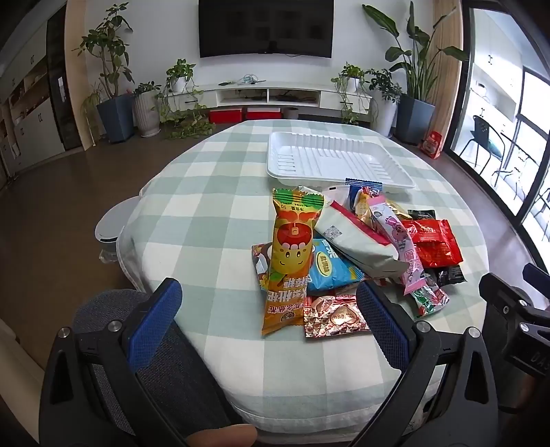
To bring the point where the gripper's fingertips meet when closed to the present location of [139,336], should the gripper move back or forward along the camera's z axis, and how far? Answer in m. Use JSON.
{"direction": "back", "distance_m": 0.070}

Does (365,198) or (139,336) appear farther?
(365,198)

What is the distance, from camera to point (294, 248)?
165mm

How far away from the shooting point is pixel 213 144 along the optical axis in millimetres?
486

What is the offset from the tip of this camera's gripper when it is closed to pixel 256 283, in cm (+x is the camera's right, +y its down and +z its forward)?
(-1.3, 3.3, 9.2)

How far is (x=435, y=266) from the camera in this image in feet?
0.649

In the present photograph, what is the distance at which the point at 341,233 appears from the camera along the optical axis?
9.04 inches

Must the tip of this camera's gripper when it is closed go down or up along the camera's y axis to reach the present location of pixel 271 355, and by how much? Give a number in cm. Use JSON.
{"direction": "down", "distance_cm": 8.5}

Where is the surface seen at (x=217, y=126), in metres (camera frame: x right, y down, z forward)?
(-0.515, -0.939, 1.940)

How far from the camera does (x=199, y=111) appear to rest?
180.8 cm

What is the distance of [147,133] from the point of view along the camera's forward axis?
186.4 centimetres

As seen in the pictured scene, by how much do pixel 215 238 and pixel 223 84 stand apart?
2.114 meters

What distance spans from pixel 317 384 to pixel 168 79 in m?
2.333

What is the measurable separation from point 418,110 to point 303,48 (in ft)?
4.374

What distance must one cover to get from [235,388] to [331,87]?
230.9 centimetres

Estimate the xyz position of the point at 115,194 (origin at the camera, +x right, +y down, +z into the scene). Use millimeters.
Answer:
(-1059, -179, 1185)

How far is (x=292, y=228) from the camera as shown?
164 millimetres

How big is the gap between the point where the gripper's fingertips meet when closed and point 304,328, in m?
0.091

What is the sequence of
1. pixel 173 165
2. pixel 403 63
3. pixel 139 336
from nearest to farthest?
1. pixel 139 336
2. pixel 173 165
3. pixel 403 63

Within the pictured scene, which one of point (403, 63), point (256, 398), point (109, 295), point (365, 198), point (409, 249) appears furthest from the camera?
point (403, 63)

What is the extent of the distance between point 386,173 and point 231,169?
0.326 meters

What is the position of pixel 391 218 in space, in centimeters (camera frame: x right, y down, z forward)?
(13.7, -0.2, 21.0)

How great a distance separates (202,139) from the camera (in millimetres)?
1729

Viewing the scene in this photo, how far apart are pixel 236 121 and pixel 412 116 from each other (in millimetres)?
1858

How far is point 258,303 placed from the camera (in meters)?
0.205

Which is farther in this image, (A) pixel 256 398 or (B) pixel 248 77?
(B) pixel 248 77
